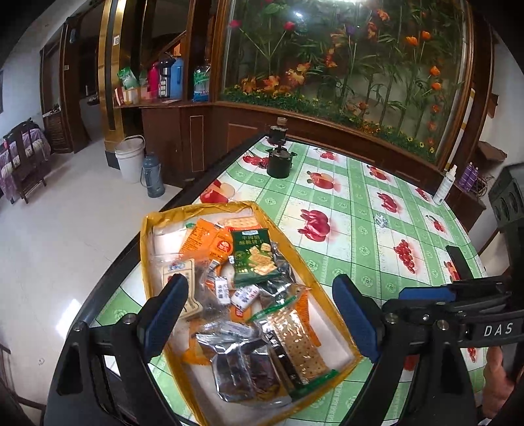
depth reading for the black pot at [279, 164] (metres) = 0.46
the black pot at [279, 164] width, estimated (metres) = 0.06
